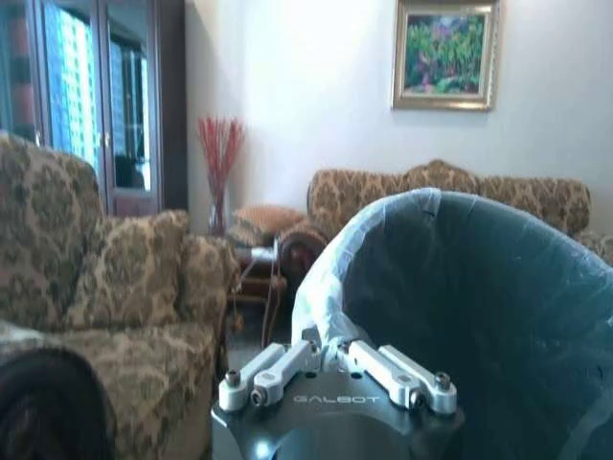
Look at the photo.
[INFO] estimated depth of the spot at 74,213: 51.3 in
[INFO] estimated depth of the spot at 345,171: 95.4 in
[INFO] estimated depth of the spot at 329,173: 95.1 in
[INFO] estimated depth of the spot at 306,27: 102.5 in
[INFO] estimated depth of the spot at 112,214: 93.1 in
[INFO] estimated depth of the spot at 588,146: 97.2 in
